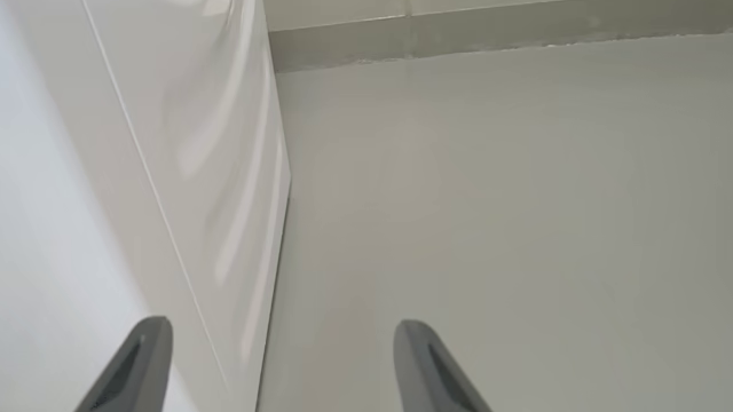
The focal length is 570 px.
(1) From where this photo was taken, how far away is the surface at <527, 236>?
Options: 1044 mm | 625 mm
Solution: 625 mm
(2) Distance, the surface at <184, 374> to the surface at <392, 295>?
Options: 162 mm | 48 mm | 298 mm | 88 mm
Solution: 298 mm
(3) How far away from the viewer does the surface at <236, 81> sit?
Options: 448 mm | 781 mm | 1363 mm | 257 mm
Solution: 448 mm
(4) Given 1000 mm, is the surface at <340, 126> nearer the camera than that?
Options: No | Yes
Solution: Yes
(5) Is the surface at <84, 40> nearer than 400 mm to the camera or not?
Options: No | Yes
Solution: Yes
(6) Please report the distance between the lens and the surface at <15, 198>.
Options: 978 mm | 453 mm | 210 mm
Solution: 210 mm
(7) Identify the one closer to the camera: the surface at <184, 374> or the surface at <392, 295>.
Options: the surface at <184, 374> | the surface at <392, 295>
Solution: the surface at <184, 374>
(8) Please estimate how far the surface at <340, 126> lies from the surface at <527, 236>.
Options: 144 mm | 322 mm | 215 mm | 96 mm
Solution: 322 mm
